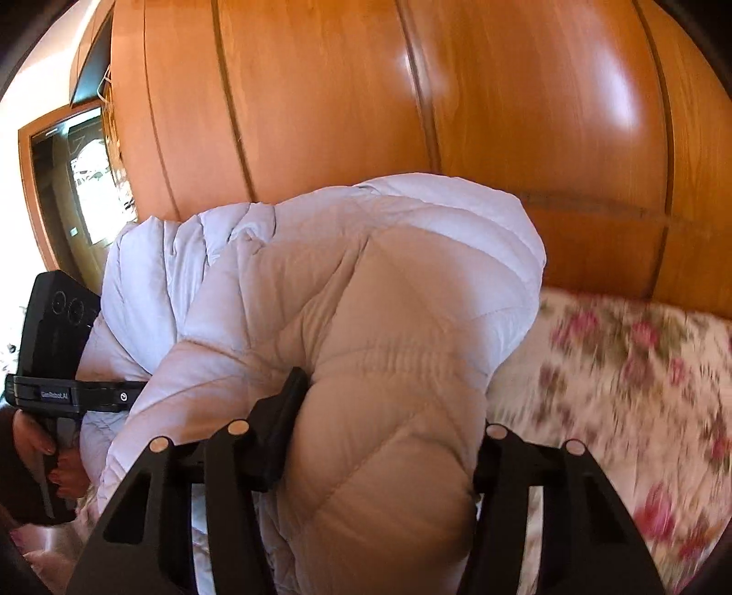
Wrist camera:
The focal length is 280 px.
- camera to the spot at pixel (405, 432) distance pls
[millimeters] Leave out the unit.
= 75
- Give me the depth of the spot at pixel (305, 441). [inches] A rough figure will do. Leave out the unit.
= 3
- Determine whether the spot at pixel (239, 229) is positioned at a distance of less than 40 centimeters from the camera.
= Yes.
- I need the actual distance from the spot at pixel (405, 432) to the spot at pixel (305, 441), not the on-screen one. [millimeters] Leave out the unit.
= 31
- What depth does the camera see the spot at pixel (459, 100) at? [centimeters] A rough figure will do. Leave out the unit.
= 31
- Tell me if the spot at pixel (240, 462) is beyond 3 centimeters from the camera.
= Yes.
